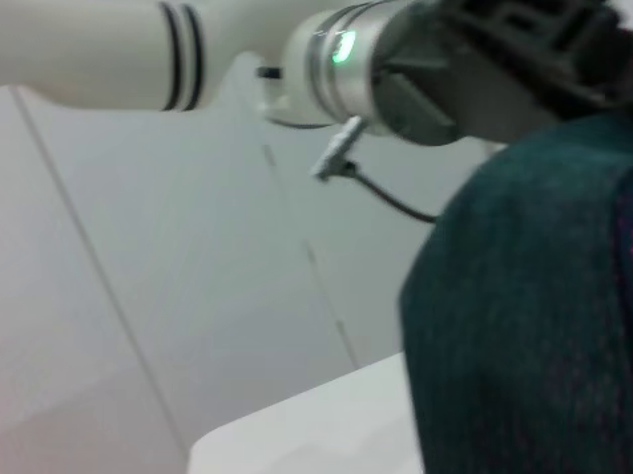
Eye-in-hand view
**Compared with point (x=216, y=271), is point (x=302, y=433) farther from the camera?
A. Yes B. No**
B

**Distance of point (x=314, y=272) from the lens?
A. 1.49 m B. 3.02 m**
A

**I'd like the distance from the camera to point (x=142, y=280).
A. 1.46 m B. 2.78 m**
A

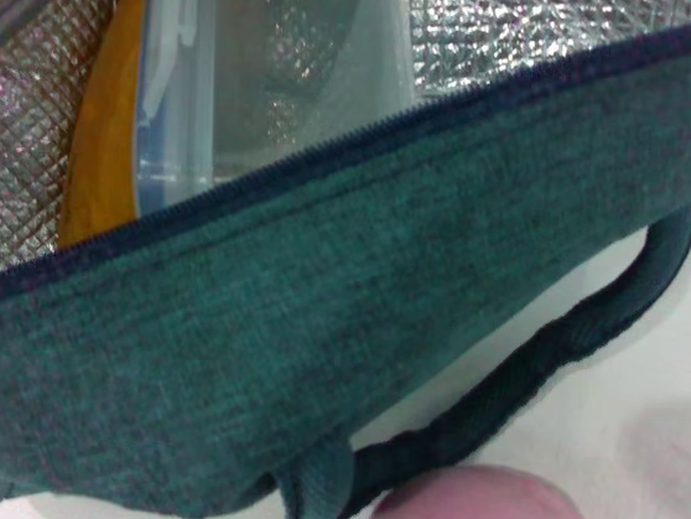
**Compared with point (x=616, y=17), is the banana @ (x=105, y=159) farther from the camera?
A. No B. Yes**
B

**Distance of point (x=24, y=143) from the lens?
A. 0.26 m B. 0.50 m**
A

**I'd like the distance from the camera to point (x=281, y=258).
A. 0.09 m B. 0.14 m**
B

